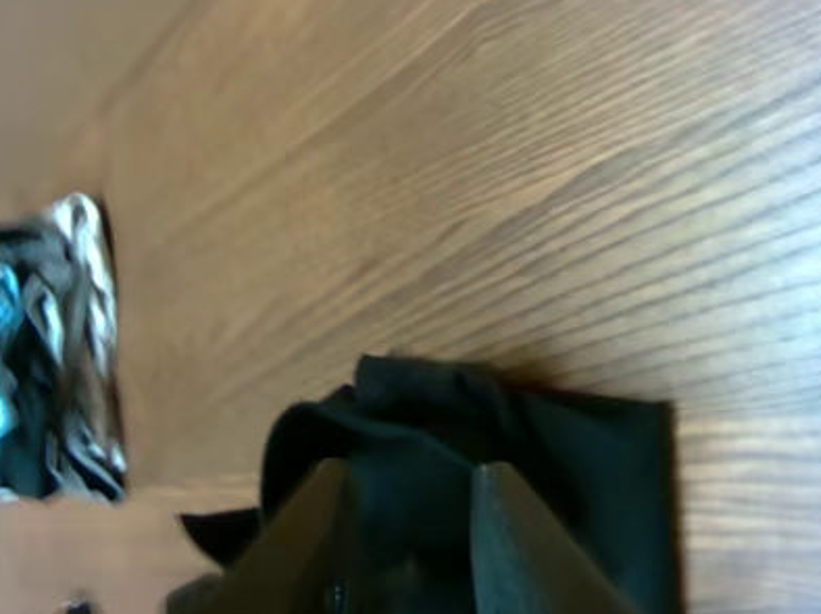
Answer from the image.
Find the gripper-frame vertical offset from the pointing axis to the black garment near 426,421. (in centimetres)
down by 14.6 cm

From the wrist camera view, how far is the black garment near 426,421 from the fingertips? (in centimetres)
24.6 cm

